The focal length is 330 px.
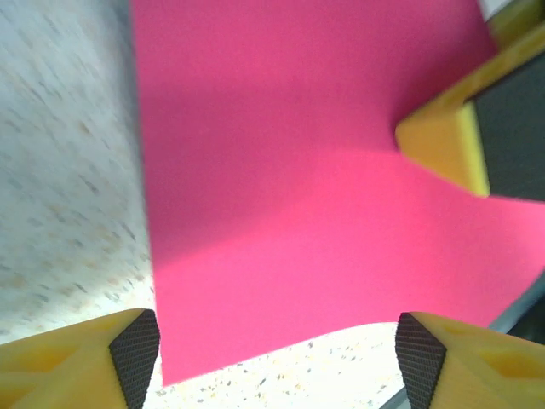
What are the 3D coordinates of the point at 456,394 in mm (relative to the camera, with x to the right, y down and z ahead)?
(36, 37, 64)

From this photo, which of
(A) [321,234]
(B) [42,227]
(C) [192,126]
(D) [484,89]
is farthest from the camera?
(A) [321,234]

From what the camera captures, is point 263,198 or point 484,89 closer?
point 484,89

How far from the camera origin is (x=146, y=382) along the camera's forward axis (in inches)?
3.41

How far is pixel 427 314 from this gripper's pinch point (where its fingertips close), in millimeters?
40

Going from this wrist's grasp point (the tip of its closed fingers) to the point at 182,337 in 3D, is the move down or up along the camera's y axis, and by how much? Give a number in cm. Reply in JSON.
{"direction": "down", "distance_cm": 2.9}

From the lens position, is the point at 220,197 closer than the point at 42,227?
No

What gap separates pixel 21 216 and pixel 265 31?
0.129 m

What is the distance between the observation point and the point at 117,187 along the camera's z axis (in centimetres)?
14.3

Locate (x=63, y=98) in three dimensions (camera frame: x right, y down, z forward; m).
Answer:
(-0.085, -0.043, 0.133)

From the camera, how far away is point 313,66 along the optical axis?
0.159 metres

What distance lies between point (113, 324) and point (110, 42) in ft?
0.395

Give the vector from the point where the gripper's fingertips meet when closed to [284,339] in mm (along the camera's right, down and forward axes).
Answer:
(6, 40, 89)

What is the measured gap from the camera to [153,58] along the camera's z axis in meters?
0.145

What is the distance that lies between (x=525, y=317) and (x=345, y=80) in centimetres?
29.1

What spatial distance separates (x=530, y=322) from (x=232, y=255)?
0.298 m

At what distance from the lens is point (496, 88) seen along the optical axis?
0.096 metres

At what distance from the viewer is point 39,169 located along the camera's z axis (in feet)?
0.424

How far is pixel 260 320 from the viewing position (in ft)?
0.572

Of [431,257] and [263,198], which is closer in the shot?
[263,198]

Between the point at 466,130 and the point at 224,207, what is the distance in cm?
10.5

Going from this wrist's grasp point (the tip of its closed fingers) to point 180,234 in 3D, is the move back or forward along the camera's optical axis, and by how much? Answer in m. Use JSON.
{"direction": "forward", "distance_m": 0.062}

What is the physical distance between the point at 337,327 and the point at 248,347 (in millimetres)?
58

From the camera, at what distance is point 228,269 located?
0.542ft

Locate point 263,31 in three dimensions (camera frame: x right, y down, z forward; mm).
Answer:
(-4, -79, 152)

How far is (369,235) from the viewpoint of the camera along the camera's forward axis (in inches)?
7.48

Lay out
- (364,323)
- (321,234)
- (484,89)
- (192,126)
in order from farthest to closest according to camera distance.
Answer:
(364,323)
(321,234)
(192,126)
(484,89)
